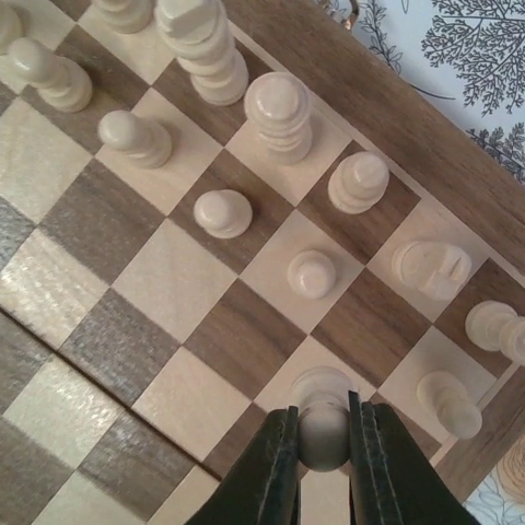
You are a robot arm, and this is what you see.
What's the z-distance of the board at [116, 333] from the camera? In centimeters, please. I'd say 15.6 centimeters.
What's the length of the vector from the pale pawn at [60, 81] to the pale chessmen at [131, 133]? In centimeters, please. 3.2 centimeters or so.
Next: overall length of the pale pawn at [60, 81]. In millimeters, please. It's 26 millimeters long.
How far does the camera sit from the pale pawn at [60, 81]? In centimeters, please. The depth is 13.7 centimeters.
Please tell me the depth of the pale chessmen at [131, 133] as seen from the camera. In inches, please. Roughly 5.0 inches.
